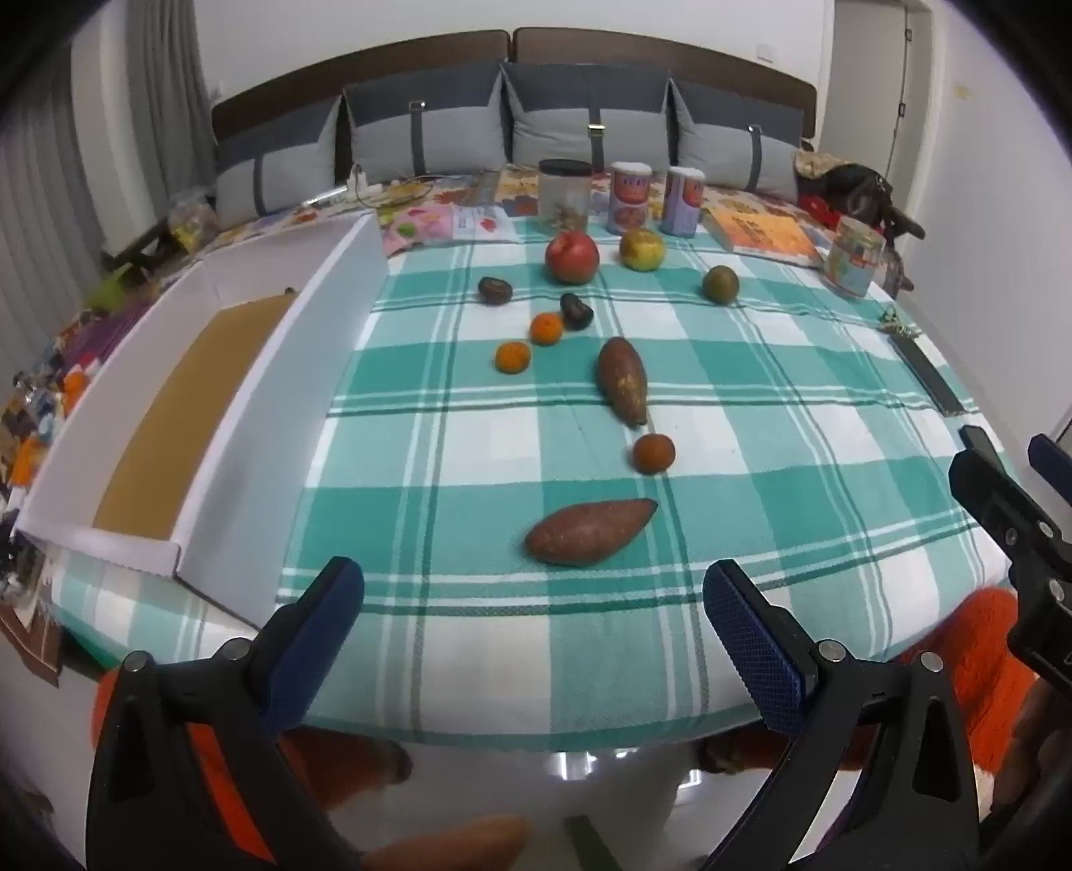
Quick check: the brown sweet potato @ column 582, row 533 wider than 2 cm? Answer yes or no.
yes
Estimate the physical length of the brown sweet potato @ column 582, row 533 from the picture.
7.4 cm
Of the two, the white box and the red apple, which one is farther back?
the red apple
